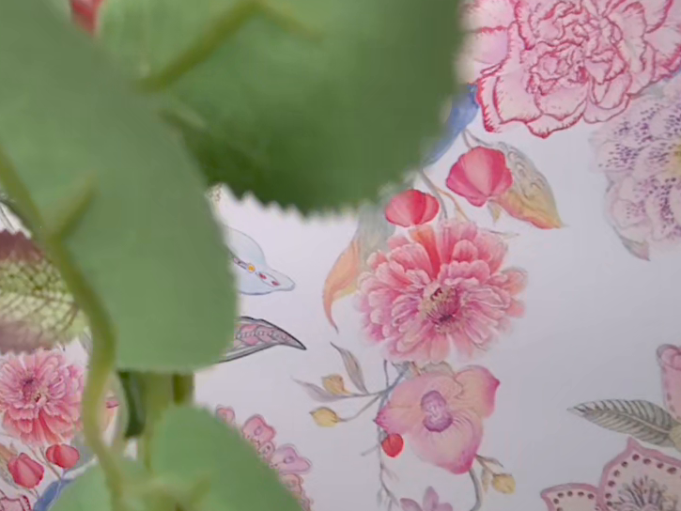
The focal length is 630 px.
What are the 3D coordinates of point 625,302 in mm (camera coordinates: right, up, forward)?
(211, -33, 588)

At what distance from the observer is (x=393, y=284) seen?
58.5cm

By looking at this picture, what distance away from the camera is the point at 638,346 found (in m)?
0.597

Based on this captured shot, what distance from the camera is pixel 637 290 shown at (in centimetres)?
58.6

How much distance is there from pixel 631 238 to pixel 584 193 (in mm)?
47

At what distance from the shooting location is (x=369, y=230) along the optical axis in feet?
1.882

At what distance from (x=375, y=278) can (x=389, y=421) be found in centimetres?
12.6

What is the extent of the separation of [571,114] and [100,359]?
1.734 feet

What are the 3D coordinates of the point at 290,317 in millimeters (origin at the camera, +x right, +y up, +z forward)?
(-51, -52, 592)

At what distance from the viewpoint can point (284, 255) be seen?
0.579 metres

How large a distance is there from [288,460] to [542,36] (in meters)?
0.404

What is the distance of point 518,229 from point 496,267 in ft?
0.109

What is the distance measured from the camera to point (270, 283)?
585 millimetres

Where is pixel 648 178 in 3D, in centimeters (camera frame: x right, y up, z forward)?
(22.0, 5.7, 56.6)

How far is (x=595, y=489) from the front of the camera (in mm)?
626

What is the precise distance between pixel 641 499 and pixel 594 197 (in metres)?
0.244

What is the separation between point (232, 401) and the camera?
0.612 meters

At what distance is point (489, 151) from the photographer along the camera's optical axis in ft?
1.836
